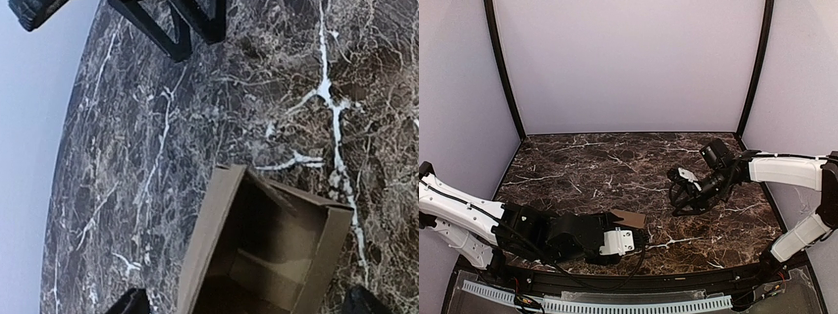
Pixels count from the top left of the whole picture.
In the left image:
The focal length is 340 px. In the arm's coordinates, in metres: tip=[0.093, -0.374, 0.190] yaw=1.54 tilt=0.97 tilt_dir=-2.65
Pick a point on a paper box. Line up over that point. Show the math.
Paper box: at (265, 264)
Spot straight below the gripper: (385, 267)
Offset right in the image ≈ -0.110 m
Offset up in the image ≈ 0.007 m
Image right, in the arm's axes = (cos(yaw), sin(yaw)) = (cos(1.54), sin(1.54)) = (0.031, 1.000)
Image up, in the arm's axes = (-sin(yaw), cos(yaw)) = (-1.000, 0.031)
Move = offset right * image right + offset up * image up = -0.110 * (0.031, 1.000) + 0.007 * (-1.000, 0.031) = (-0.010, -0.110) m
Target = tip + move = (0.093, -0.374) + (-0.010, -0.110) = (0.083, -0.484) m
Length of the move = sqrt((-0.010)^2 + (-0.110)^2) = 0.110 m
Lined up before moving (within 0.02 m)? 0.110 >= 0.02, so no
